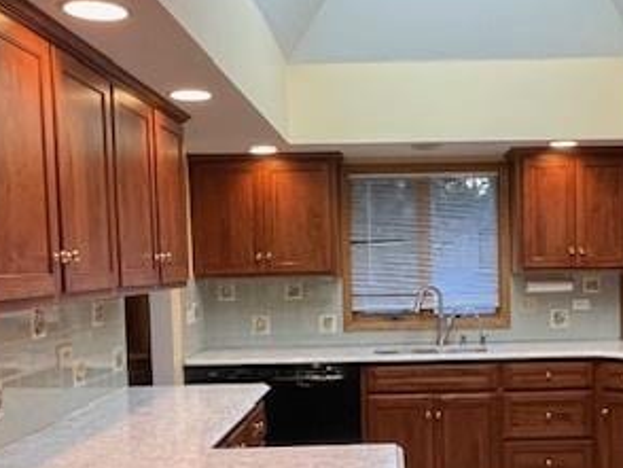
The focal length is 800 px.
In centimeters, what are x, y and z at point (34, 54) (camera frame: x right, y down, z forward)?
(-70, -45, 222)

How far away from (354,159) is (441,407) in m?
1.75

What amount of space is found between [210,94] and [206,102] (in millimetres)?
171

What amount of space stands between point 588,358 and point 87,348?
276cm

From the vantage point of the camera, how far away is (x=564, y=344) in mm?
5007

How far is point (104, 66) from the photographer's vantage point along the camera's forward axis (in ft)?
8.96

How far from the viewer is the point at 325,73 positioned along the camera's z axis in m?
4.67

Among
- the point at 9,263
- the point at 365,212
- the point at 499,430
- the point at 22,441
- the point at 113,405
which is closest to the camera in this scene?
the point at 9,263

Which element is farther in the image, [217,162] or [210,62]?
[217,162]

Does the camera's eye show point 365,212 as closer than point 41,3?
No

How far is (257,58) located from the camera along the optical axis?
12.0ft

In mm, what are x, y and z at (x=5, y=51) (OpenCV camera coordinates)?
(-716, -424, 2062)

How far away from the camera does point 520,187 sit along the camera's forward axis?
4892mm

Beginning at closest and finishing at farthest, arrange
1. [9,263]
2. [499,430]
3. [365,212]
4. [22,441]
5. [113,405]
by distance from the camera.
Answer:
1. [9,263]
2. [22,441]
3. [113,405]
4. [499,430]
5. [365,212]

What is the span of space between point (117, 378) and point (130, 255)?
100cm

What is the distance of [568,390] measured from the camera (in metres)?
4.48

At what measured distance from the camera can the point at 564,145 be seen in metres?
4.76

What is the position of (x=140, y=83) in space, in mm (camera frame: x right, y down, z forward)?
(-599, -530, 3041)

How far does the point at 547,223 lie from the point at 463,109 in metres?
0.91

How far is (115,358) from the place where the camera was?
146 inches

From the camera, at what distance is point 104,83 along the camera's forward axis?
2.75m

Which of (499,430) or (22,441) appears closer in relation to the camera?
(22,441)

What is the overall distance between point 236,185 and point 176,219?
1.48 metres
